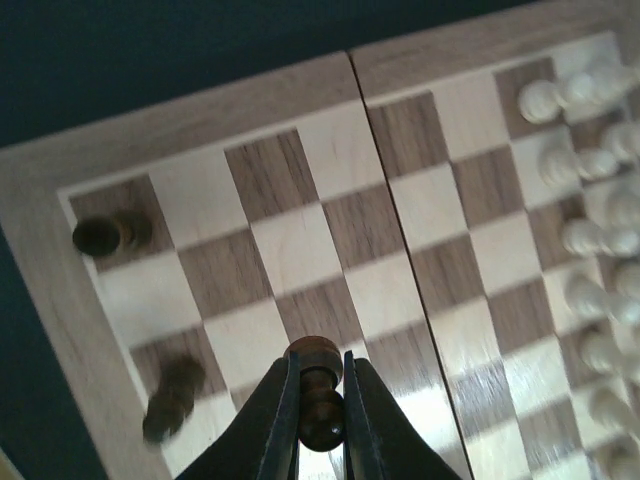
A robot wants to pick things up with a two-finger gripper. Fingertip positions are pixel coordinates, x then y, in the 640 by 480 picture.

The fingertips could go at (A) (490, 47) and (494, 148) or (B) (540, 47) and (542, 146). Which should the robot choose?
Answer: B

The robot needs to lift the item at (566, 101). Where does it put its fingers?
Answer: [[493, 95], [593, 102]]

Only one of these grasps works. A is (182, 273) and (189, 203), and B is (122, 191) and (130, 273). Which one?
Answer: B

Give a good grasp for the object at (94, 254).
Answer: [[112, 185], [133, 279]]

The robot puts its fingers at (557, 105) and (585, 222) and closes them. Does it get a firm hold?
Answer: No

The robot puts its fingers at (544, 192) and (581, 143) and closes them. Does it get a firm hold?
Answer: Yes

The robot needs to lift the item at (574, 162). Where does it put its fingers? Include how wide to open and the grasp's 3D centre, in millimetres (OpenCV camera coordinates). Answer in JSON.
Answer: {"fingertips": [[565, 136], [565, 199]], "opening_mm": 27, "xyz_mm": [105, -32, 167]}

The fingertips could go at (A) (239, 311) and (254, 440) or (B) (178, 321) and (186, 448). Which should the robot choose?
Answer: B

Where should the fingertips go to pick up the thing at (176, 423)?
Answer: [[123, 412], [234, 359]]

